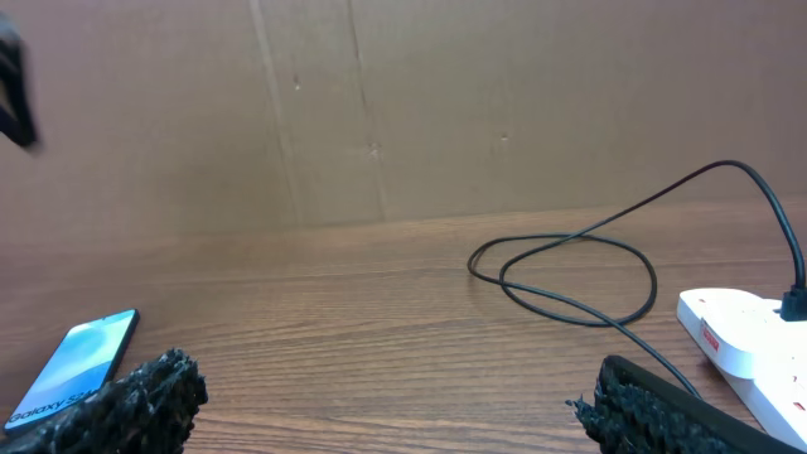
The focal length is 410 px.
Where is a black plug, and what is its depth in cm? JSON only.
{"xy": [795, 300], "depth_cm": 26.8}
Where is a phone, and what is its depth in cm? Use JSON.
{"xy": [88, 355], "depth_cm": 42.4}
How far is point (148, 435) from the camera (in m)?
0.079
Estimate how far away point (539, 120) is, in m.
0.557
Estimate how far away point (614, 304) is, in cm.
38.6
